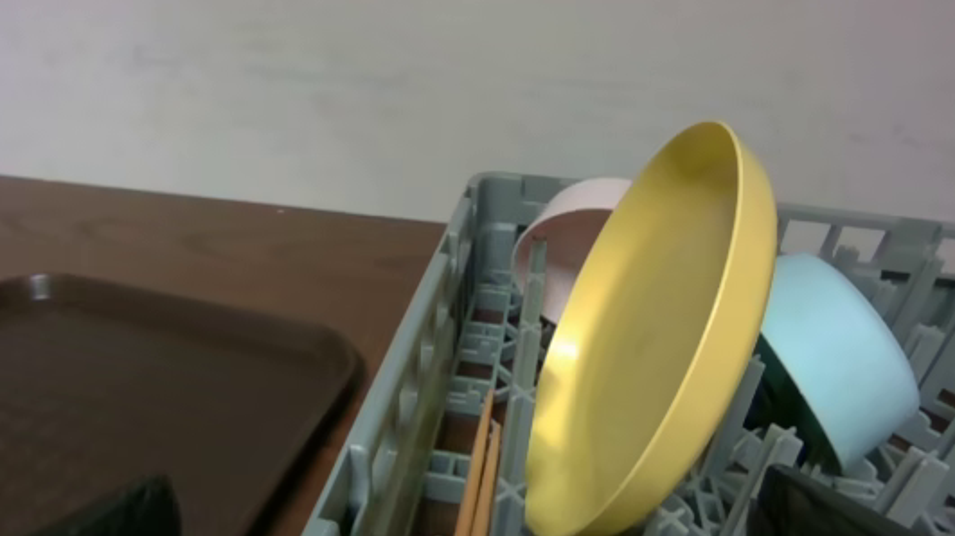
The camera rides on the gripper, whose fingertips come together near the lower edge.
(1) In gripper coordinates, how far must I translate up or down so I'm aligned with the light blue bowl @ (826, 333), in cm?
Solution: down: 5.1 centimetres
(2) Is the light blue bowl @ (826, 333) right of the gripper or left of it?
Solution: right
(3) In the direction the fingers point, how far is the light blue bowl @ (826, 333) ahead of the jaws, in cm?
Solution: 16.7 centimetres
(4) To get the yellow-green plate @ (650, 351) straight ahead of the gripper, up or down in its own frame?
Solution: down
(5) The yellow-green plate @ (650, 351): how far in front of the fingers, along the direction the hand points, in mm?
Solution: 165 millimetres
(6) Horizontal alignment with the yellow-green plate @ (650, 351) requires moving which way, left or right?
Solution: right
